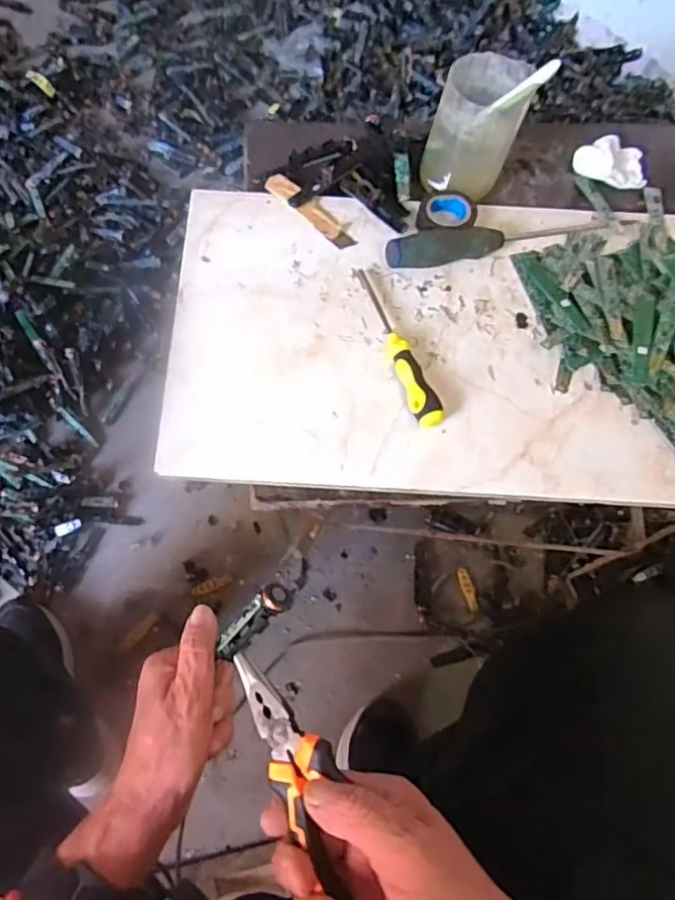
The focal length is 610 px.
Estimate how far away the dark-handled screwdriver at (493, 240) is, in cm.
56.0
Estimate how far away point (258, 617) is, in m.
0.345
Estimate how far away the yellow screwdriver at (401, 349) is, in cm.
50.7
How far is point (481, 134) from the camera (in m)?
0.527
